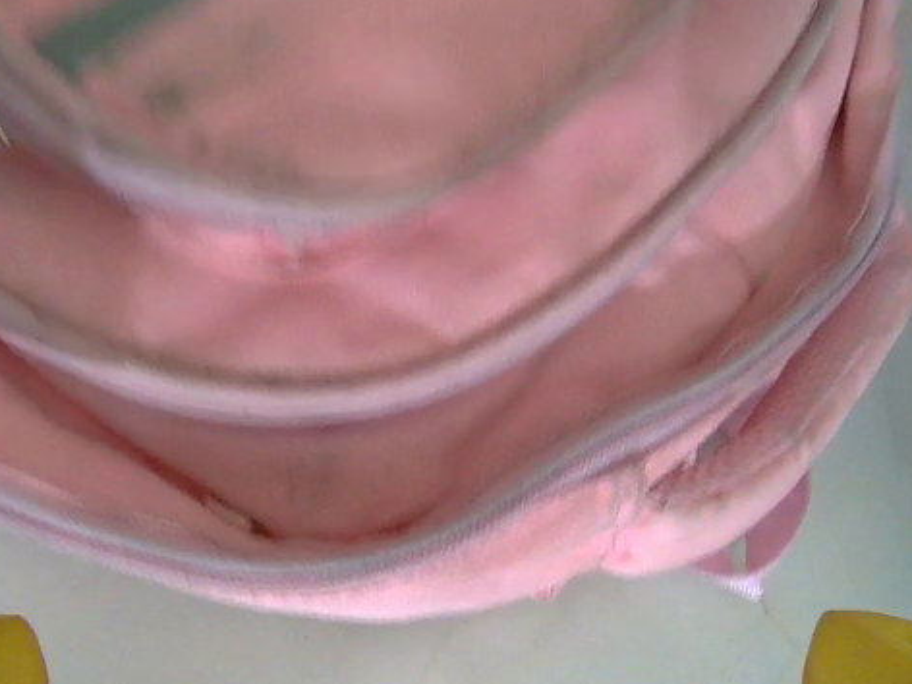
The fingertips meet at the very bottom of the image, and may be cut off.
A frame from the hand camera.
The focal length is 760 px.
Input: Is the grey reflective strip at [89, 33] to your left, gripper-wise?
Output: yes
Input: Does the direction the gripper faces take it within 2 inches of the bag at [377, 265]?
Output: yes
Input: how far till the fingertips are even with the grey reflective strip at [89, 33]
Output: 7.0 centimetres in the pointing direction.
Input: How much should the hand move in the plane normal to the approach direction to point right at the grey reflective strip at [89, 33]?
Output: Move 5.6 centimetres left and 6.8 centimetres up.
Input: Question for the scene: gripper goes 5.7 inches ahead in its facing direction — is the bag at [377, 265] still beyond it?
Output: no
